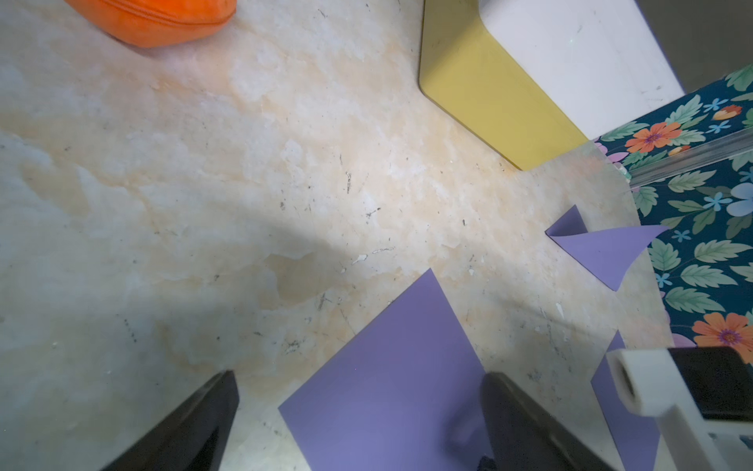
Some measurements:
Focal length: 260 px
Are your fingers closer to the purple paper at (385, 411) or the orange plush toy at (147, 23)? -> the purple paper
